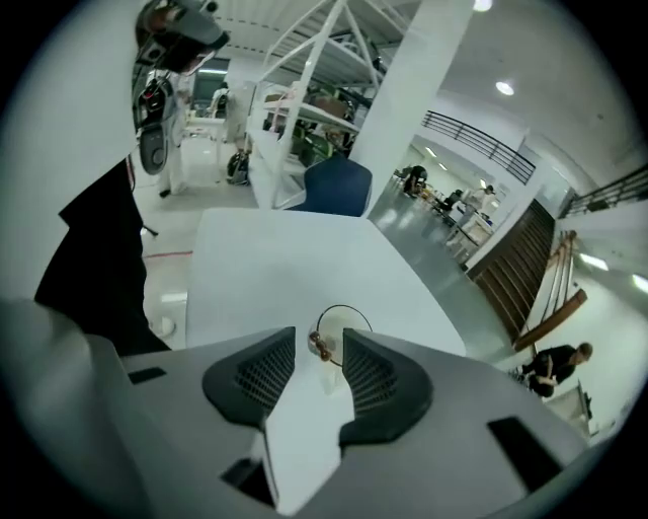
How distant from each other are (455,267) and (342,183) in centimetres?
210.1

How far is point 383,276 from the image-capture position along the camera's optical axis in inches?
16.27

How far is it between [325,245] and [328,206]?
567mm

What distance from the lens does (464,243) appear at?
206.9 centimetres

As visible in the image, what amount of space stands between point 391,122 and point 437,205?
196.28 inches

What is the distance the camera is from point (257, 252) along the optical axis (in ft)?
1.063

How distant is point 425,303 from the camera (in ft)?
1.291

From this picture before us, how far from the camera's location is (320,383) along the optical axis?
0.621 feet

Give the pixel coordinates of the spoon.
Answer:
(321,348)

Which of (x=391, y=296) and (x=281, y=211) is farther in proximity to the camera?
(x=281, y=211)

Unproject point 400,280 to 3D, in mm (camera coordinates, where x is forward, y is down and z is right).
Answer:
(426, 64, 228)

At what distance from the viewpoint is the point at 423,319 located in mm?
346

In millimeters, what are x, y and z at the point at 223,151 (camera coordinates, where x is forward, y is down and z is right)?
(2462, -2239, -2096)

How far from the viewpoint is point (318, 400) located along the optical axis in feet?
0.560

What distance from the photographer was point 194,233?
1.035 meters

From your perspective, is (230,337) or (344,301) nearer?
(230,337)

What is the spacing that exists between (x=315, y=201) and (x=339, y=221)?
48.1cm
